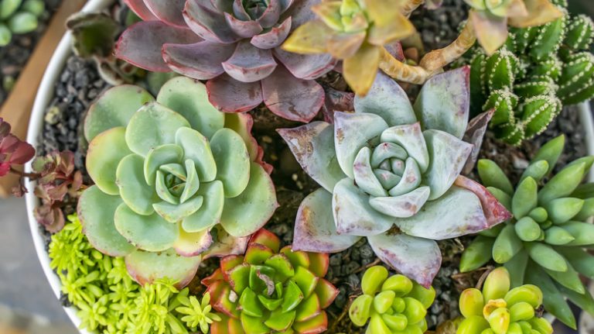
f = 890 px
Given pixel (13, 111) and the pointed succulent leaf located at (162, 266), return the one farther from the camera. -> I think pixel (13, 111).
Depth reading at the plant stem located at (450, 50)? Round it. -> That's 15 inches.
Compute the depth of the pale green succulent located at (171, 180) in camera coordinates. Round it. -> Roughly 16 inches.
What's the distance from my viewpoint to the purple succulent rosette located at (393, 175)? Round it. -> Approximately 15 inches.
